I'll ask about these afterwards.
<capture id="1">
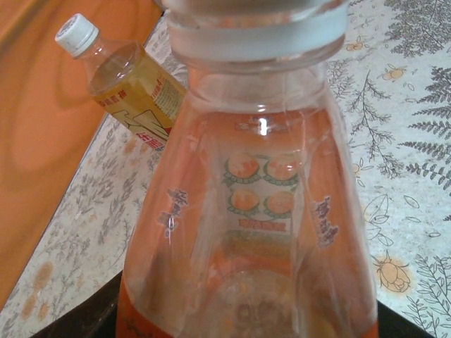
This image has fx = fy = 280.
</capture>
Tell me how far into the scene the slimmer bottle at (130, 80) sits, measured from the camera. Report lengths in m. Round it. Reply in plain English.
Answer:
Around 0.23 m.
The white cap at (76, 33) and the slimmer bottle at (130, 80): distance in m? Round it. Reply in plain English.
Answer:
I get 0.05 m.
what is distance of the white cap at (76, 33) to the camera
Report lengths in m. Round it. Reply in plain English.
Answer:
0.21 m or so.
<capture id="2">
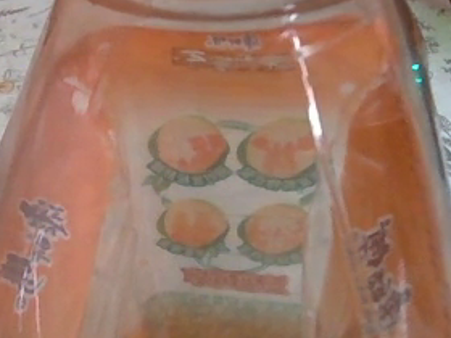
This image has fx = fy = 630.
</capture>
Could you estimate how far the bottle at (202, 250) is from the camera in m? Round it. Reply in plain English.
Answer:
That's 0.24 m.
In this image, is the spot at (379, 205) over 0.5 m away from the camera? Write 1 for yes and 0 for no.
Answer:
0
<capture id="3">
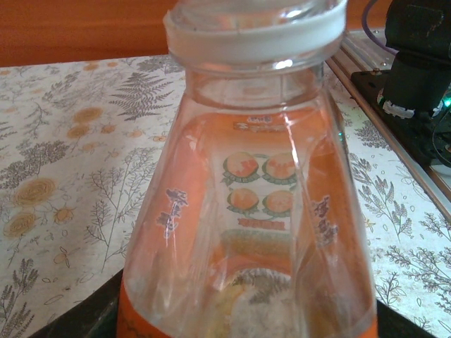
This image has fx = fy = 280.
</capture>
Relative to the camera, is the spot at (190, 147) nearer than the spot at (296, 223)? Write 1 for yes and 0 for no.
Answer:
0
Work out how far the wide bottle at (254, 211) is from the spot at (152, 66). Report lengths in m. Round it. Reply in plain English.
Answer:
Roughly 0.38 m.
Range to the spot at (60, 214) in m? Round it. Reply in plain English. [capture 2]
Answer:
Close to 0.25 m.
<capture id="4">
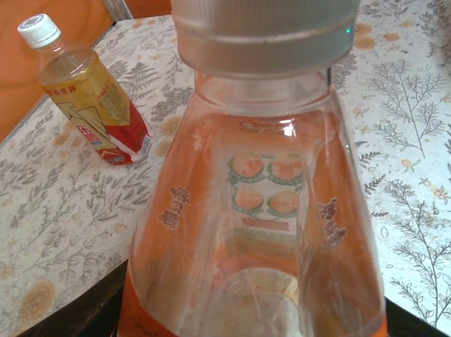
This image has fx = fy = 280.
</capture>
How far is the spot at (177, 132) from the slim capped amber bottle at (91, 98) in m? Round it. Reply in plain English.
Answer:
Somewhere around 0.12 m.
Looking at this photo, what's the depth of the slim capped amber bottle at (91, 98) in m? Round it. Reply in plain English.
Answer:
Around 0.28 m.
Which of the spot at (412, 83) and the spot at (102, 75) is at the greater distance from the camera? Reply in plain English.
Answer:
That would be the spot at (412, 83).
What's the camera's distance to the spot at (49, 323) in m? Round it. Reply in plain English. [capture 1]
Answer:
Depth: 0.34 m.
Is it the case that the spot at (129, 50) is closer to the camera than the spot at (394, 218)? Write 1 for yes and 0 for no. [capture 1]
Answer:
0
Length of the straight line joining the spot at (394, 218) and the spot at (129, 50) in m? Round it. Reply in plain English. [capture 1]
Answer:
I get 0.25 m.
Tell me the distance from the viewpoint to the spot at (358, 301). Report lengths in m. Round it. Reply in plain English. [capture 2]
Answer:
0.23 m.
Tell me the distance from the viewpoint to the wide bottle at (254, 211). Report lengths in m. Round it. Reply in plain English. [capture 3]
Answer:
It's 0.22 m away.
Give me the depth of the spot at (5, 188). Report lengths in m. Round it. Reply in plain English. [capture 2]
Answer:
0.26 m.
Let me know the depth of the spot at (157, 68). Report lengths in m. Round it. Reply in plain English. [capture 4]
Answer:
I'd say 0.51 m.
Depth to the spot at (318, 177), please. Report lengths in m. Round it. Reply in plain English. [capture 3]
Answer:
It's 0.26 m away.
